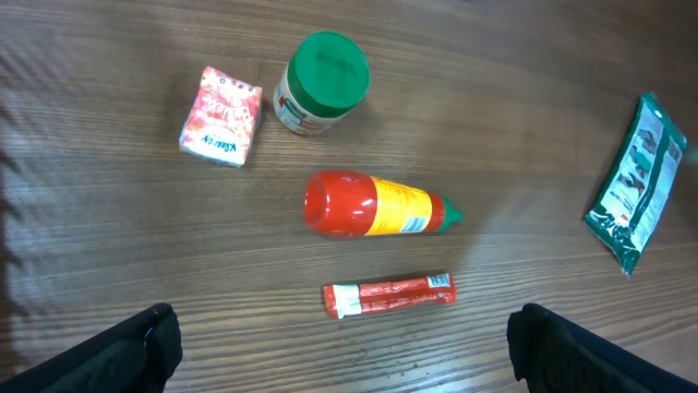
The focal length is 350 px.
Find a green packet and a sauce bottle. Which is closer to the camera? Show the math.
Green packet: at (622, 218), depth ≈ 52.5 cm
Sauce bottle: at (360, 205), depth ≈ 30.8 cm
Depths: 30.8 < 52.5
Answer: sauce bottle
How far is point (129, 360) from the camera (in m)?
0.08
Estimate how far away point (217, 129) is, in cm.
29.8
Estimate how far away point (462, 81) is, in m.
0.46
